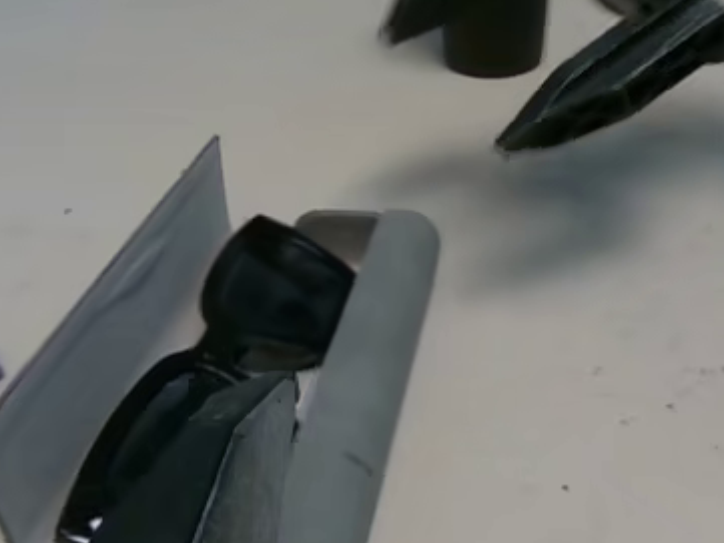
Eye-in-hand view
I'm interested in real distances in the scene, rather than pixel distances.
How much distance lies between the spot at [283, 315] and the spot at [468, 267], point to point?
7.6 cm
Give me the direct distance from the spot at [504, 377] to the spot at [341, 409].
6.1 cm
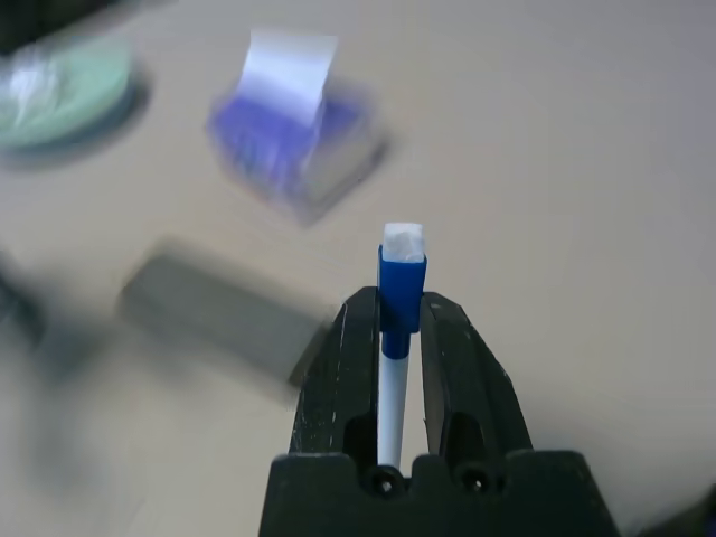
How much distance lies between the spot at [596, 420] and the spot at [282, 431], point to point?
18.4 cm
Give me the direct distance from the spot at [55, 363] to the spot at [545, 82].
51.5 cm
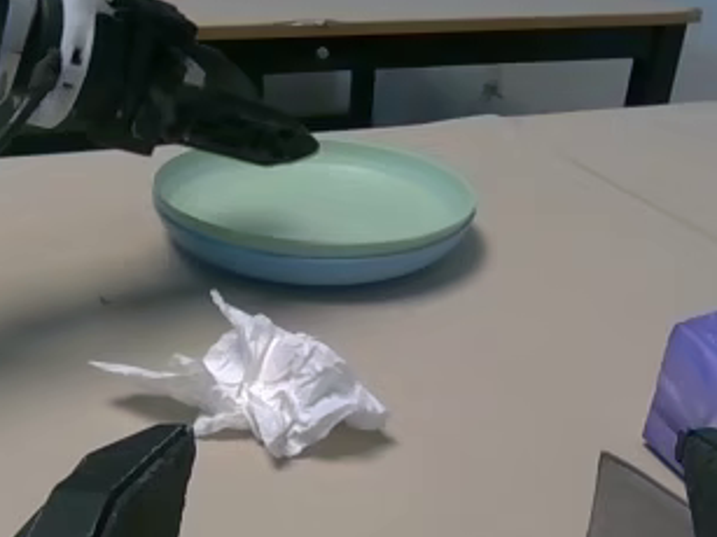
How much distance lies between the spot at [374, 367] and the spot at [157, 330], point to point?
10.5 cm
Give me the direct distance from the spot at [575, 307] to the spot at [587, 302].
1.1 cm
